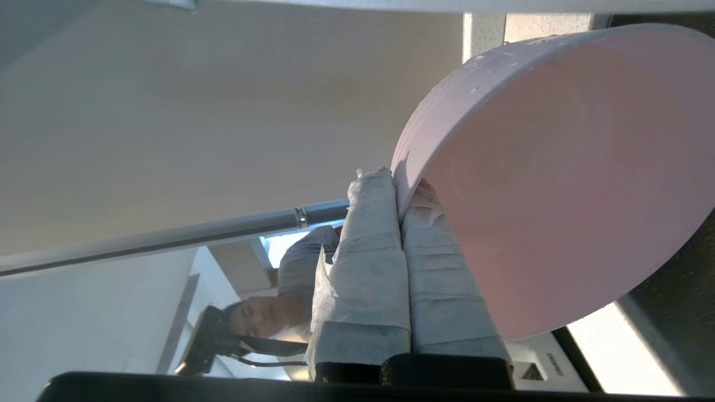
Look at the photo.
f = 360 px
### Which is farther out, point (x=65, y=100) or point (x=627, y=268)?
point (x=65, y=100)

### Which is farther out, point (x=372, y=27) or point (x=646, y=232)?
point (x=372, y=27)

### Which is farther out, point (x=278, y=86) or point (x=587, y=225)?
point (x=278, y=86)

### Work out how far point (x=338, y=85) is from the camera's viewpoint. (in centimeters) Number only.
49.1

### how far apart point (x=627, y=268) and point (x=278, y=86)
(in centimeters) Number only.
43.4

